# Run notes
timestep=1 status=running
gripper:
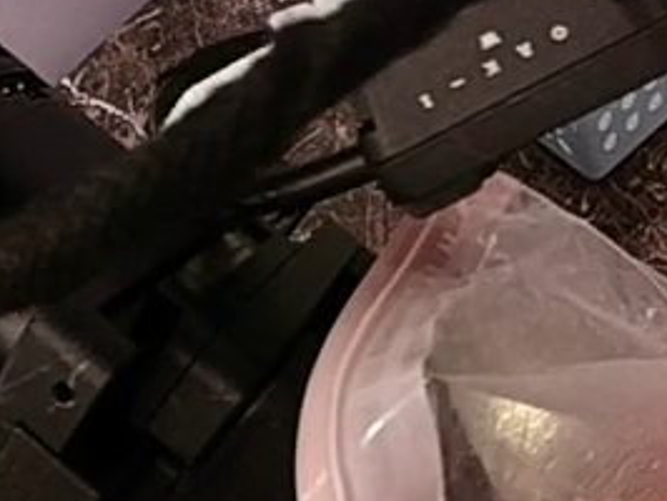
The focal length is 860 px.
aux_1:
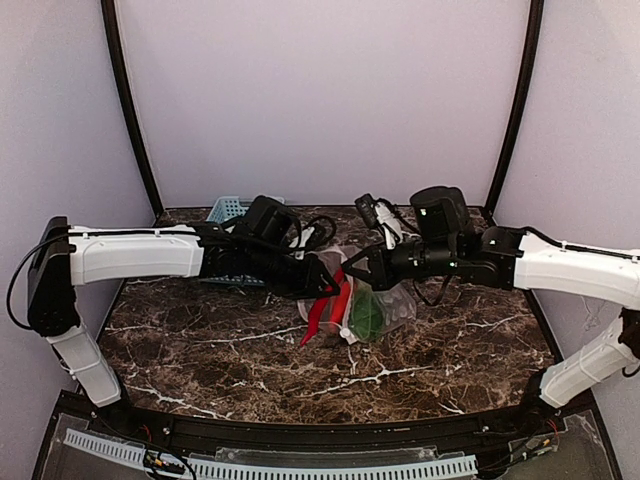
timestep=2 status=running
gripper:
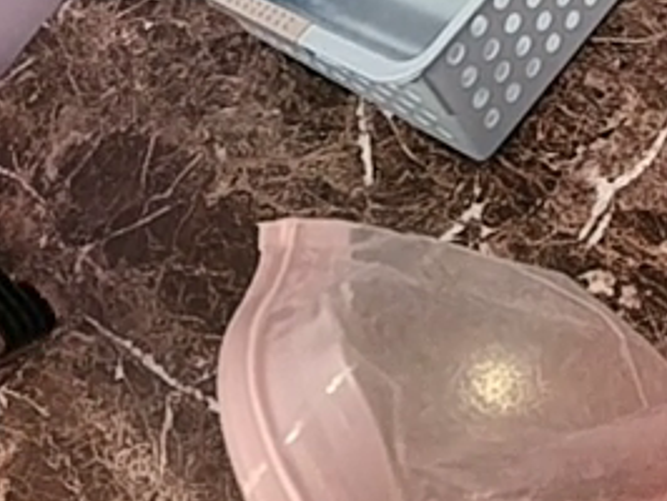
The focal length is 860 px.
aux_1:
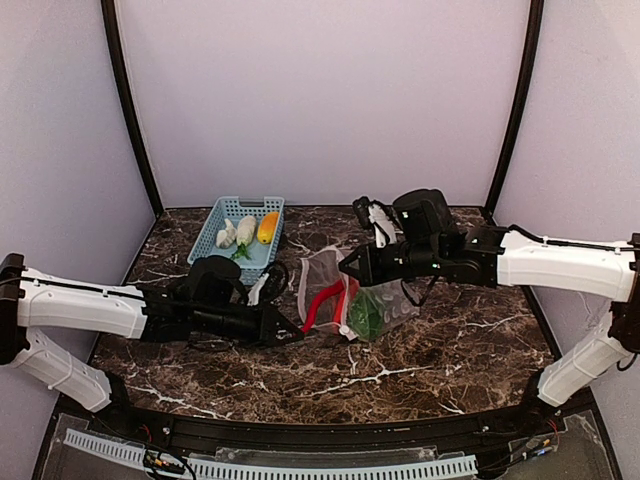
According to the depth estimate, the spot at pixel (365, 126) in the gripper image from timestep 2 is 420 mm from the camera.
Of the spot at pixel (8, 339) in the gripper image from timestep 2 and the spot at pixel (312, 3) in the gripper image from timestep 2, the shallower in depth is the spot at pixel (8, 339) in the gripper image from timestep 2.
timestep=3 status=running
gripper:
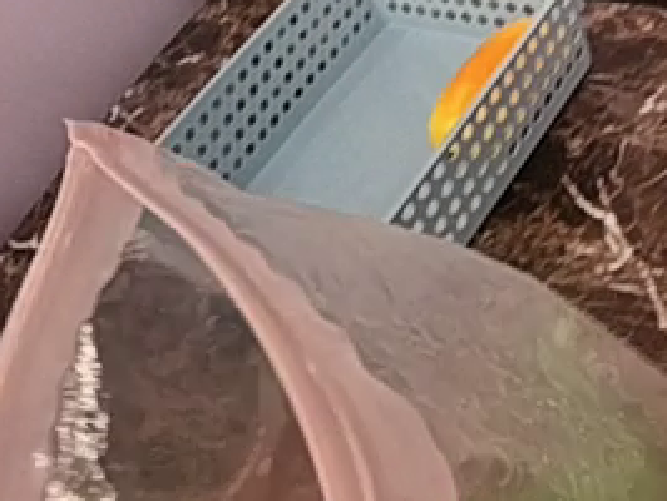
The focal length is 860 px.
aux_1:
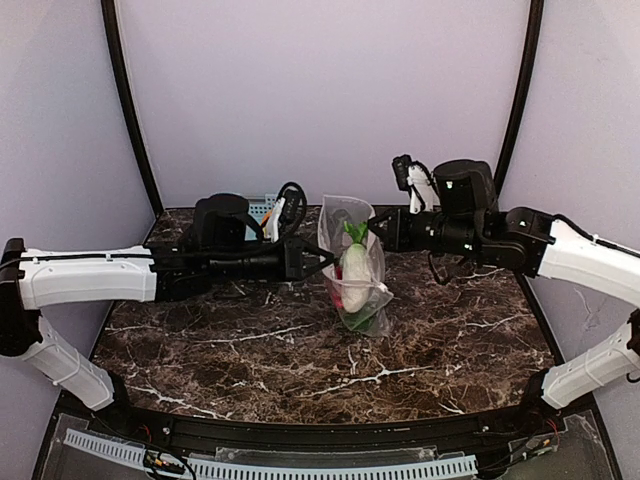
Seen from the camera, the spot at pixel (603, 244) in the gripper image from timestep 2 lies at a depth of 332 mm.
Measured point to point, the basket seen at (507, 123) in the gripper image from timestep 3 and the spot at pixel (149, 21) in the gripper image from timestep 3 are 495 mm apart.
